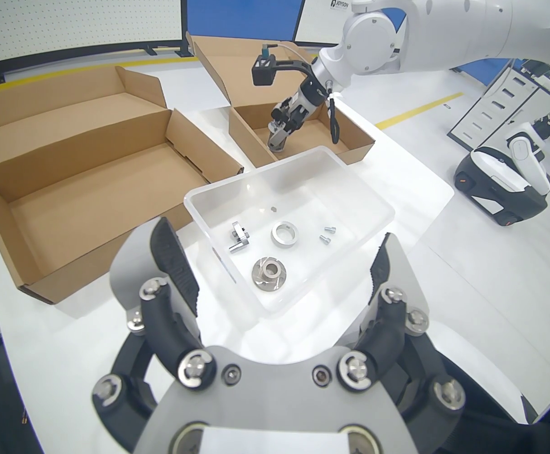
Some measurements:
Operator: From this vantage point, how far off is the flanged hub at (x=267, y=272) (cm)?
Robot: 36.0
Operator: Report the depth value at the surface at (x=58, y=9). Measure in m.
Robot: 1.104
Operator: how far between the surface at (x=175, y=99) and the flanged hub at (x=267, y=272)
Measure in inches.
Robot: 57.9
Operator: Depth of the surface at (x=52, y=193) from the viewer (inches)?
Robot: 13.4
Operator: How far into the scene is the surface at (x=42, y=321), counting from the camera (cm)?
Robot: 25.0
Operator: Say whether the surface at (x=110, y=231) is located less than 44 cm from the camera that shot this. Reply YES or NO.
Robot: YES
